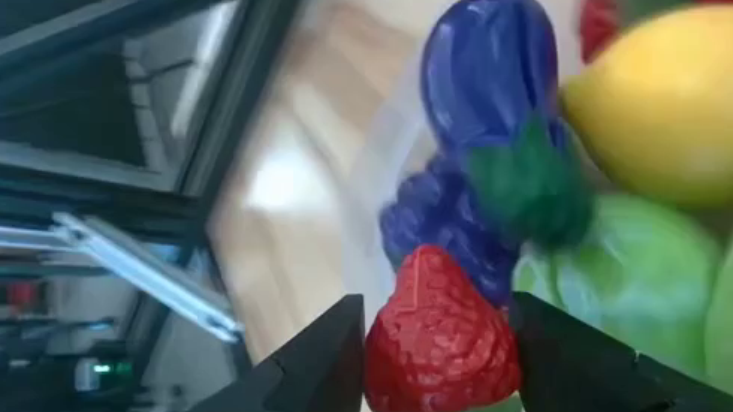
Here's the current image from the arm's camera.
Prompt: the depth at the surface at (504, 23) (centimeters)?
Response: That's 11.5 centimeters.

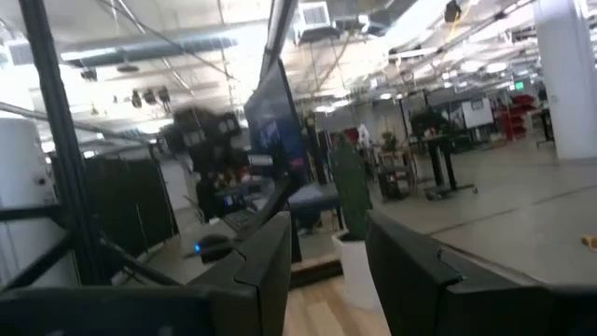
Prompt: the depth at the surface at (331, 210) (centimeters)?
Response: That's 128.2 centimeters.

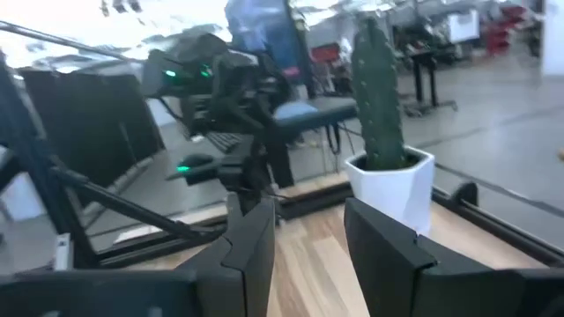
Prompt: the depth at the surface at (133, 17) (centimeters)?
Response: That's 376.9 centimeters.

